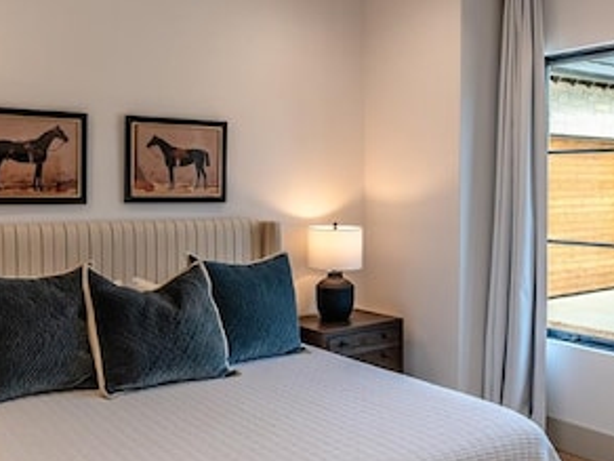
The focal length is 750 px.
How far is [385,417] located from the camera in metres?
2.51

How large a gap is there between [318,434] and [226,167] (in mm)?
2042

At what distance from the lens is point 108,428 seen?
7.81 feet

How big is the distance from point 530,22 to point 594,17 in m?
0.31

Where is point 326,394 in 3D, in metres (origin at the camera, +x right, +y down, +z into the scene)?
(0.07, 0.62, 2.80)

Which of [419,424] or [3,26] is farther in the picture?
[3,26]

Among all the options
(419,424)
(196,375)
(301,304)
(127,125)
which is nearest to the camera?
(419,424)

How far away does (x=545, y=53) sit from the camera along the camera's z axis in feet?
13.5

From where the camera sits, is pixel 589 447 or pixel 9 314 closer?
pixel 9 314

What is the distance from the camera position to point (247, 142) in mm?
4161

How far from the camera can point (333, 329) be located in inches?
158

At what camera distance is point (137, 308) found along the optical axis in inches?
115

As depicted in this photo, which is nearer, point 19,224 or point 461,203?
point 19,224

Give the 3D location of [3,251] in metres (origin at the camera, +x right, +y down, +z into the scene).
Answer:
(-1.36, 0.09, 3.24)

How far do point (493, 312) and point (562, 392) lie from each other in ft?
1.83

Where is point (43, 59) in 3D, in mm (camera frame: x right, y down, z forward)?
(-1231, -791, 3441)

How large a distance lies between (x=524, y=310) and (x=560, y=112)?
1.09m

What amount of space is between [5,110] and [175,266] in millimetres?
1102

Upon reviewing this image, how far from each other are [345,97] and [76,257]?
1974mm

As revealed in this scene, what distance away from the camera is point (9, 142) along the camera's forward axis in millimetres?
3335

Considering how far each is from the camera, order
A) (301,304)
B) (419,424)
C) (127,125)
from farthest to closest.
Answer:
1. (301,304)
2. (127,125)
3. (419,424)

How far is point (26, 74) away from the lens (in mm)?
3396

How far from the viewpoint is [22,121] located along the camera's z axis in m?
3.36
